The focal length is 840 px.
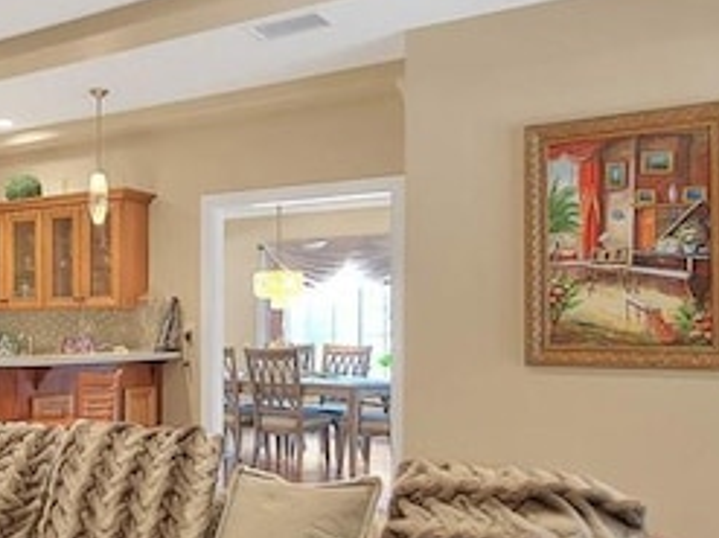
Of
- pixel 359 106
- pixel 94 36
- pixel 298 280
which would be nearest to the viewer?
pixel 94 36

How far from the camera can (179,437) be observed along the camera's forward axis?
2411 mm

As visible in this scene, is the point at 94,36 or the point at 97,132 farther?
the point at 97,132

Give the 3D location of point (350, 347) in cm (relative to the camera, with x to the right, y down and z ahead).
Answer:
(-16, 86, 929)

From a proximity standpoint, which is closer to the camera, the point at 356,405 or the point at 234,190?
the point at 234,190

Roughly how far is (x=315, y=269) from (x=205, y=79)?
4.93 metres

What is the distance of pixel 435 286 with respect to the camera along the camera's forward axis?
409cm

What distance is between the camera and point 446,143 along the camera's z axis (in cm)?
410

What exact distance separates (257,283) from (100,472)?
18.7ft

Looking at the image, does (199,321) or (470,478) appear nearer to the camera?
(470,478)

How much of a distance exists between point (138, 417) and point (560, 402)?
8.54ft

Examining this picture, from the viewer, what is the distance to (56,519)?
2.30m

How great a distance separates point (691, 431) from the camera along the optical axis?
3.69 meters

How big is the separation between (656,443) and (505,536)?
1876 mm

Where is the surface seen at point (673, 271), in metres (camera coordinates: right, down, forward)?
(1.18, 0.03, 3.74)

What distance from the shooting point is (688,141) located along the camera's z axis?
376cm

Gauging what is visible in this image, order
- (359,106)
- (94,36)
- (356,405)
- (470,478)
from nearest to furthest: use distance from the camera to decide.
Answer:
(470,478)
(94,36)
(359,106)
(356,405)

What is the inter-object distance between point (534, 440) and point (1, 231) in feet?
13.0

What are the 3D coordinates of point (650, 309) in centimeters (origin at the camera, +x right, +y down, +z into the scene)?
(111, 18, 376)

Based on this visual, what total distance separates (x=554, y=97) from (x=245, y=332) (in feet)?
20.6

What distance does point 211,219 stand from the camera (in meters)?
5.40

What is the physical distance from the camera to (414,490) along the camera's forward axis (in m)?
2.22

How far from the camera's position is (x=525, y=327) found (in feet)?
12.9
